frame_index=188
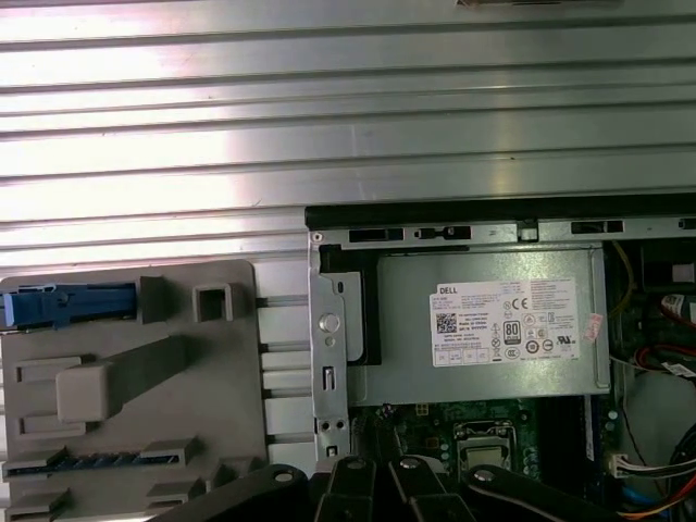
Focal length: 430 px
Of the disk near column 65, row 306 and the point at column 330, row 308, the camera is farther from the disk near column 65, row 306.
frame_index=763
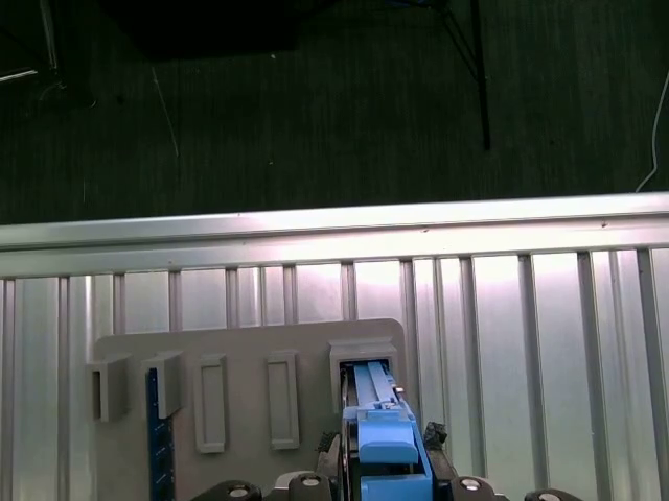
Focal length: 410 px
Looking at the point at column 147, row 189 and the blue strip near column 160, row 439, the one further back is the point at column 147, row 189.
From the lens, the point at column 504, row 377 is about 0.272 metres away.
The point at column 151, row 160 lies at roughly 1.111 metres from the camera.
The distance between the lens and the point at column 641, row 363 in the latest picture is 0.271 metres.
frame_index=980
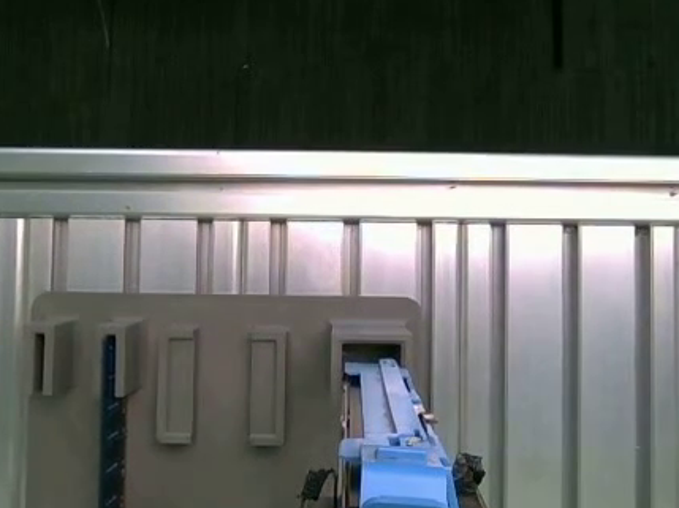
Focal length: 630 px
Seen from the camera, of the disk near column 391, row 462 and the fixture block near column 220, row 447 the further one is the fixture block.
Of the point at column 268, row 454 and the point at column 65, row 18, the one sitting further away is the point at column 65, row 18.
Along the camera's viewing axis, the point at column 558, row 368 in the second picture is 0.272 metres out.
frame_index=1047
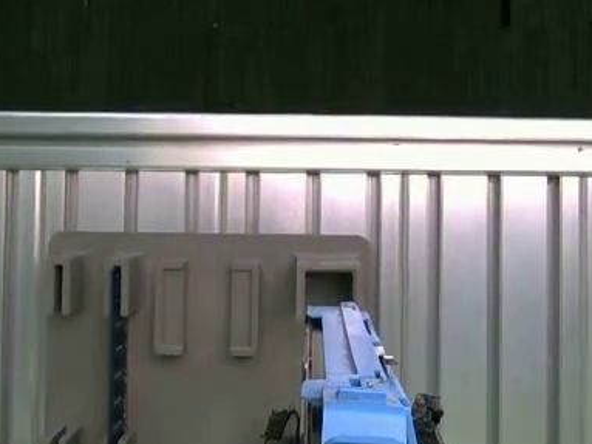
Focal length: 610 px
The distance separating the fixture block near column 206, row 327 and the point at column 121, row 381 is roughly 0.061 metres.
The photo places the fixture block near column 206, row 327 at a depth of 0.393 metres.
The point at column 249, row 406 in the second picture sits 0.263 metres from the camera.
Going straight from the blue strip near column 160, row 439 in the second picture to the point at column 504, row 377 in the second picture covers 0.222 metres.
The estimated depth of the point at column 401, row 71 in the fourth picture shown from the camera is 1.172 metres.
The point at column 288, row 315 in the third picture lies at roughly 0.329 metres from the camera.
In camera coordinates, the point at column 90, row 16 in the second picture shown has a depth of 1.139 metres.
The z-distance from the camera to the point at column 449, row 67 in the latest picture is 1.168 metres.
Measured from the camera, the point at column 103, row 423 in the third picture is 0.308 metres away.
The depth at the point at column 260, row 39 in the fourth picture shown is 1.182 metres.
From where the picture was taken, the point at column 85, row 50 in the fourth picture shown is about 1.203 metres away.
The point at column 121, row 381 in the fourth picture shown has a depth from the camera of 0.389 metres.
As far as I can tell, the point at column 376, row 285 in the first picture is 0.210 metres from the camera.
